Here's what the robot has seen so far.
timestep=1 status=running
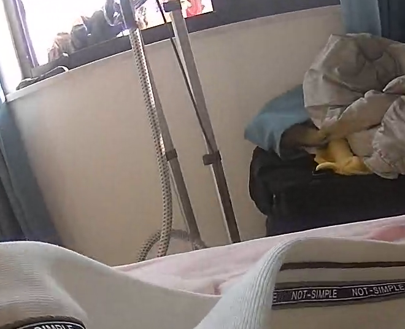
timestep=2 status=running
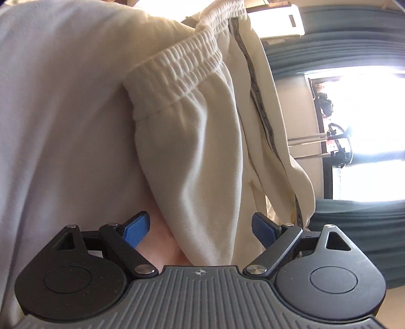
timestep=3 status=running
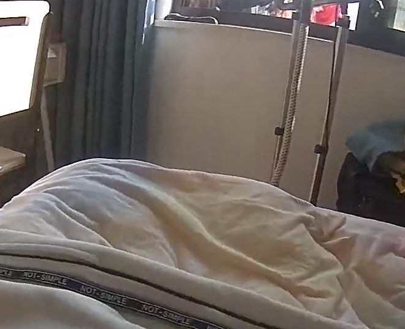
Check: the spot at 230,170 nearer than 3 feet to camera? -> no
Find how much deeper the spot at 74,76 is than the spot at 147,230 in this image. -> about 4 feet
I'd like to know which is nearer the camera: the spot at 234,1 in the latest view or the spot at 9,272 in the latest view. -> the spot at 9,272 in the latest view
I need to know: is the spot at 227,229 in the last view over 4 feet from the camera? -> no
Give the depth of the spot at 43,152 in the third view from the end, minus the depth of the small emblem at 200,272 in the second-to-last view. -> 5 feet
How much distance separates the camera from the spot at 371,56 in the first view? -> about 4 feet
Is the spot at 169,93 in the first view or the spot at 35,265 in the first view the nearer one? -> the spot at 35,265 in the first view
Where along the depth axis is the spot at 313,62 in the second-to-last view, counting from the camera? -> about 4 feet
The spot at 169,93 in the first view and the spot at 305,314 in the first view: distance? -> about 4 feet
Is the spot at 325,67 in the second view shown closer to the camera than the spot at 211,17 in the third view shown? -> yes
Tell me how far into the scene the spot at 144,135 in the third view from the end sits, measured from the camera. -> about 5 feet
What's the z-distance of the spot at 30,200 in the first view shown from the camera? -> about 5 feet
